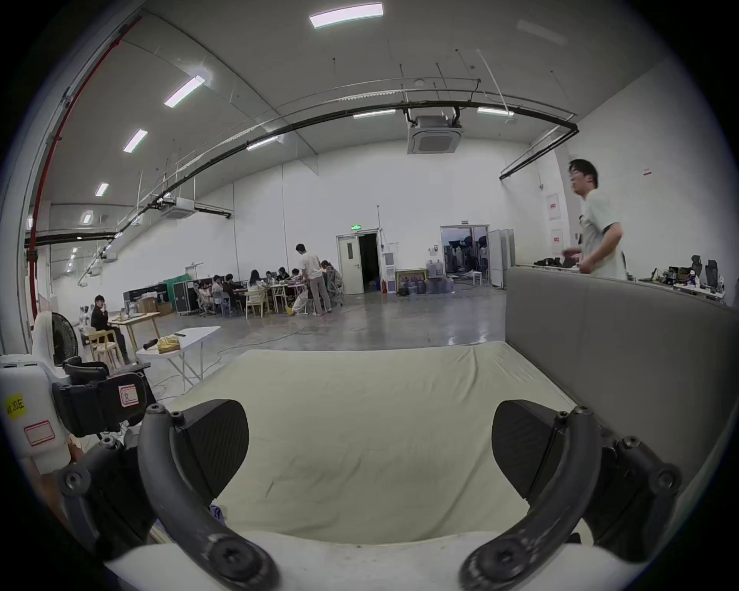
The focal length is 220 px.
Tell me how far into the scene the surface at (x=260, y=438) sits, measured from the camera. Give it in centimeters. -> Estimated at 65.1 cm.
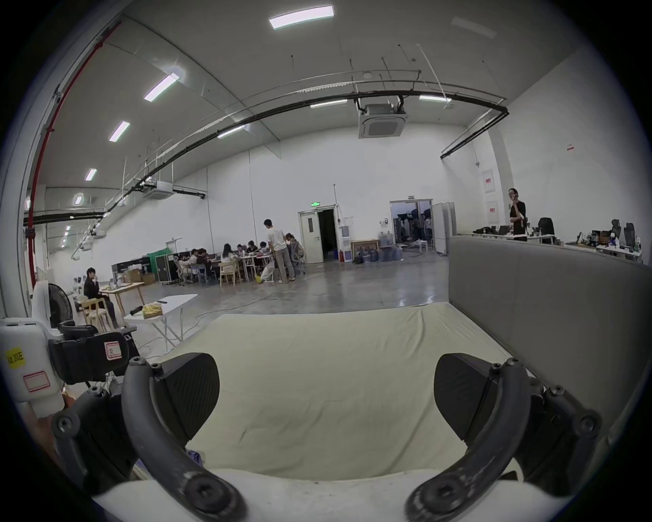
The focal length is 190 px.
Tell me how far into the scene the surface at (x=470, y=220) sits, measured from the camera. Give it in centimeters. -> Estimated at 587.1 cm.
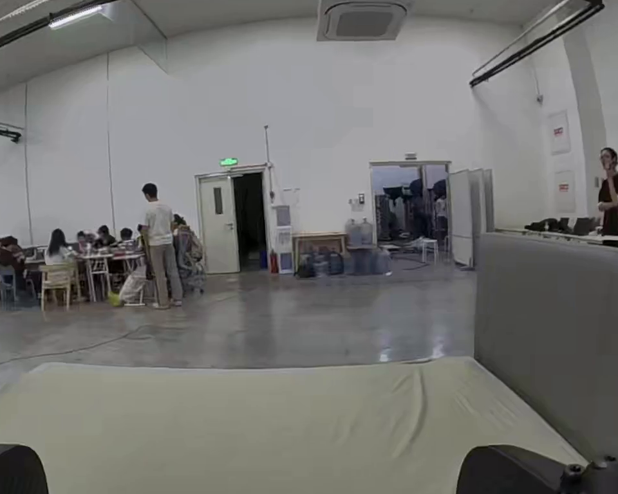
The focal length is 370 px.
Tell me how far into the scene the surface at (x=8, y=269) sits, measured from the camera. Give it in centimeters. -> Estimated at 434.9 cm.
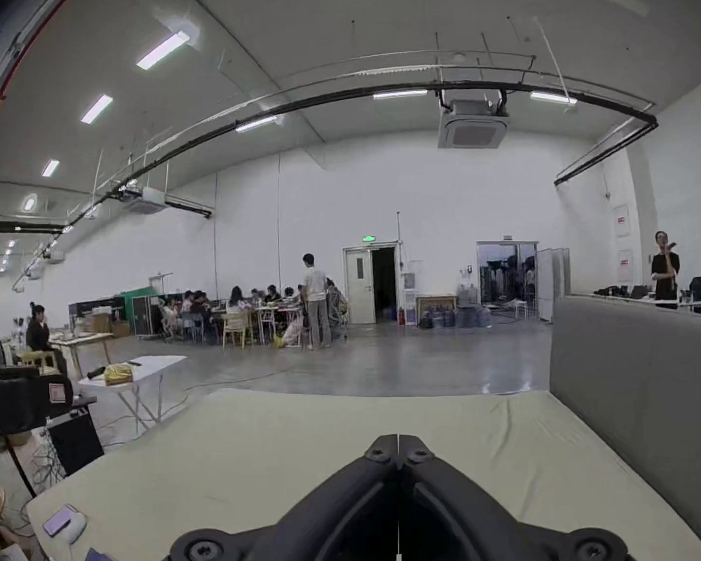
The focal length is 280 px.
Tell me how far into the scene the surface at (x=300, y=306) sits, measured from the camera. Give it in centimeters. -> Estimated at 506.6 cm.
